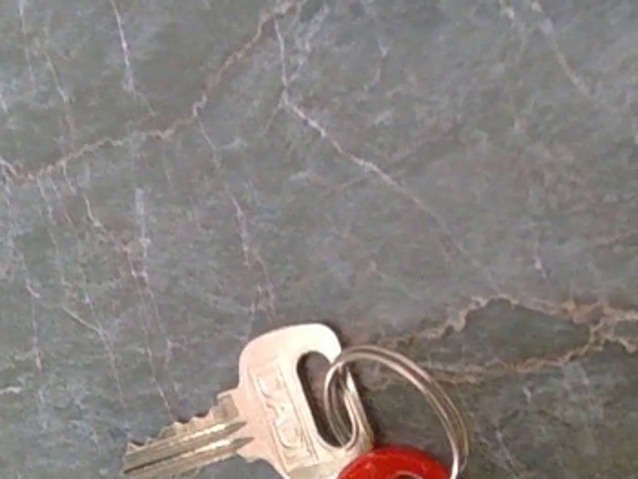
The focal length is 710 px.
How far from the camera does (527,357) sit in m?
0.093

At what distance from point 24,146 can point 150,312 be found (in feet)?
0.132

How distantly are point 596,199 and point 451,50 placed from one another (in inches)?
1.09

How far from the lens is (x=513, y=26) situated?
0.091m

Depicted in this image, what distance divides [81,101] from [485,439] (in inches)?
3.48

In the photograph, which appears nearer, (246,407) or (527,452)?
(527,452)

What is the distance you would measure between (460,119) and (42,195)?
80 millimetres

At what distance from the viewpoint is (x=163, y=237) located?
0.122 m

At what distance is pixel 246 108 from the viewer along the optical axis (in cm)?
11.2

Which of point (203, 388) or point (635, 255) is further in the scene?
point (203, 388)

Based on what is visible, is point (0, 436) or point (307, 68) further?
point (0, 436)

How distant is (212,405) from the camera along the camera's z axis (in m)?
0.120

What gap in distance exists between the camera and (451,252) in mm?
97

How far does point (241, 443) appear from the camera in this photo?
0.385 ft

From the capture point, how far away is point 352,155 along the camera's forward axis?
4.08 inches

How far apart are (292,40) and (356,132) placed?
17 mm

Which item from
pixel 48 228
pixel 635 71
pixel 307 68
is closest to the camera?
pixel 635 71

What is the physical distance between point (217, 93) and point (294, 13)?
1.8cm

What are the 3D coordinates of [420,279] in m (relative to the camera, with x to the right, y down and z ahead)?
(0.014, 0.006, 0.100)

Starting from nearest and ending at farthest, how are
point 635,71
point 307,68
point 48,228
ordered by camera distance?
point 635,71 → point 307,68 → point 48,228

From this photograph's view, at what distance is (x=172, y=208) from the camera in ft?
0.396

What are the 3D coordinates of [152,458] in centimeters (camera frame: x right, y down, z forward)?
(-3.0, 3.9, 12.8)

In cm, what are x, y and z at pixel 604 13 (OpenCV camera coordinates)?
(3.5, -2.7, 8.5)
